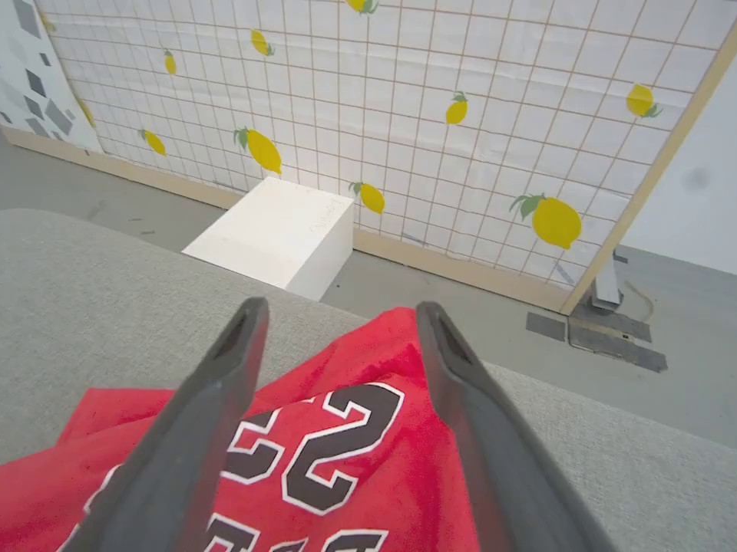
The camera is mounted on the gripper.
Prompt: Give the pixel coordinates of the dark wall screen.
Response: dark wall screen not visible

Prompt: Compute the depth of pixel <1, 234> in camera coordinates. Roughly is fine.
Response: 35 cm

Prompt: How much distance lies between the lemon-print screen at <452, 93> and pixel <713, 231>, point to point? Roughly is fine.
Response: 60 cm

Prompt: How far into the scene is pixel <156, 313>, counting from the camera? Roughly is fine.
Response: 28 cm

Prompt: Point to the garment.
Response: <329, 436>

